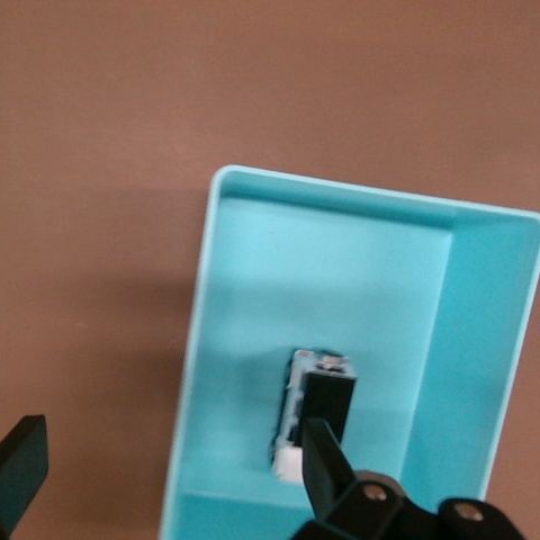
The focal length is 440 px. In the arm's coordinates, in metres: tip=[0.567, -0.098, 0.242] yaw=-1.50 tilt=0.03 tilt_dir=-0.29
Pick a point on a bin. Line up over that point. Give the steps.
Bin: pixel (372, 194)
Where the gripper would land: (188, 337)
Offset right in the image ~ 0.138 m
Offset up in the image ~ 0.102 m
Image right, in the arm's axes = (cos(yaw), sin(yaw)) = (cos(-1.50), sin(-1.50)) = (0.071, -0.997)
Image up, in the arm's axes = (-sin(yaw), cos(yaw)) = (0.997, 0.071)
Move = offset right * image right + offset up * image up = 0.138 * (0.071, -0.997) + 0.102 * (0.997, 0.071) = (0.111, -0.130) m
Target = tip + move = (0.567, -0.098) + (0.111, -0.130) = (0.678, -0.228) m
Length of the move = sqrt(0.111**2 + (-0.130)**2) = 0.171 m
Lined up already (within 0.02 m)? 0.171 >= 0.02, so no
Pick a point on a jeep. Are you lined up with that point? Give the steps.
Jeep: pixel (316, 393)
Where the gripper would land: (188, 337)
Offset right in the image ~ 0.107 m
Offset up in the image ~ -0.063 m
Image right, in the arm's axes = (cos(yaw), sin(yaw)) = (cos(-1.50), sin(-1.50)) = (0.071, -0.997)
Image up, in the arm's axes = (-sin(yaw), cos(yaw)) = (0.997, 0.071)
Move = offset right * image right + offset up * image up = 0.107 * (0.071, -0.997) + (-0.063) * (0.997, 0.071) = (-0.055, -0.111) m
Target = tip + move = (0.567, -0.098) + (-0.055, -0.111) = (0.512, -0.209) m
Length of the move = sqrt((-0.055)**2 + (-0.111)**2) = 0.124 m
Lined up (within 0.02 m)? 0.124 >= 0.02, so no
